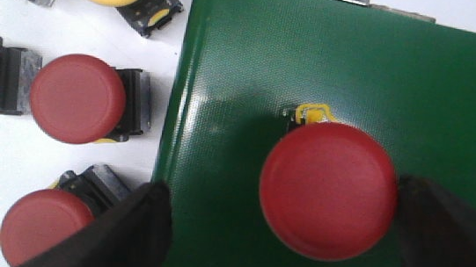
* **the red button at column 327, row 191 est. width:** 3.8 centimetres
* **the red button at column 327, row 191 distance from the green belt at column 422, row 93:** 10.2 centimetres
* **closer one (the green belt at column 422, row 93, the red button at column 327, row 191):** The red button
